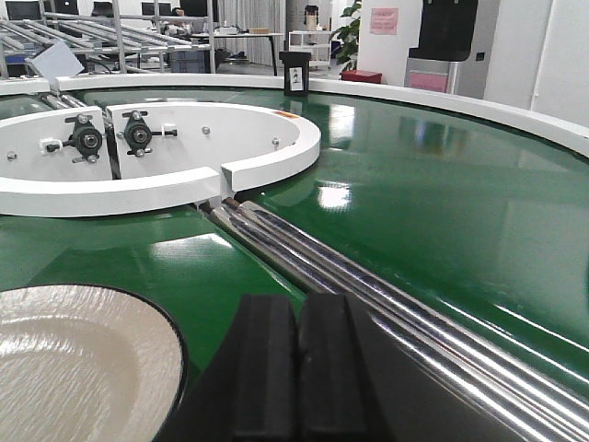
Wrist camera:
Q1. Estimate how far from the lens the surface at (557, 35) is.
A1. Somewhere near 2732 mm.

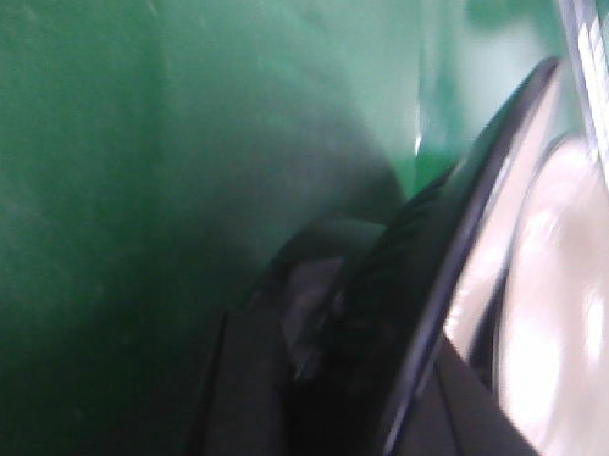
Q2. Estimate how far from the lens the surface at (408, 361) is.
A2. Somewhere near 75 mm.

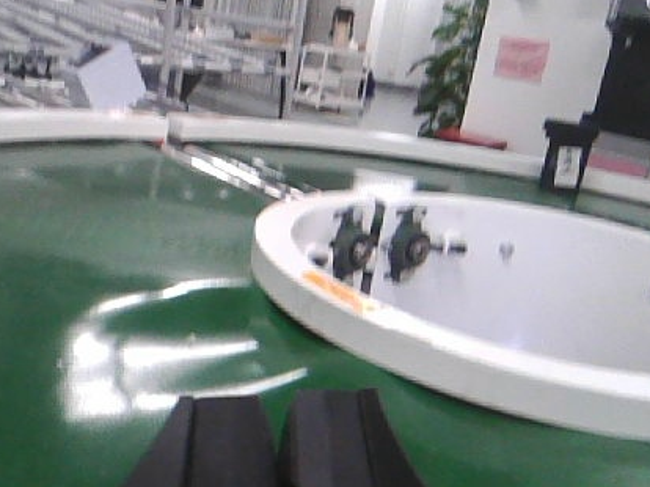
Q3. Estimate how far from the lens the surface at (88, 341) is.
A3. Somewhere near 550 mm.

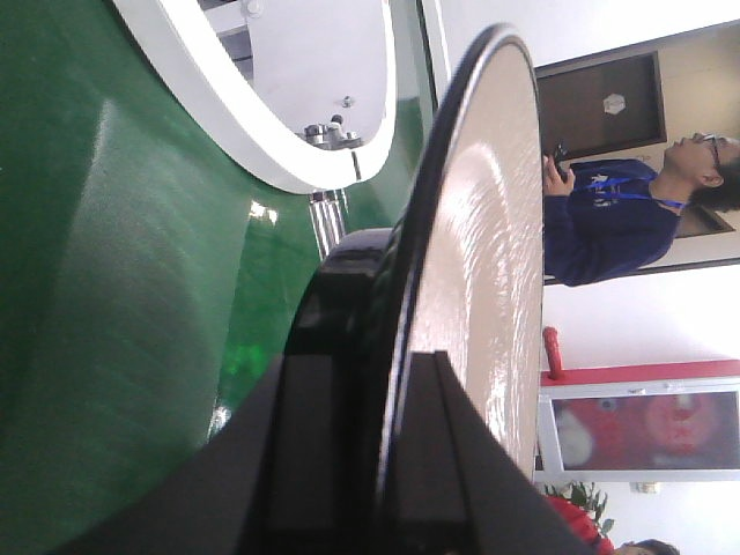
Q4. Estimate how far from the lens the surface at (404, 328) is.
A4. Somewhere near 96 mm.

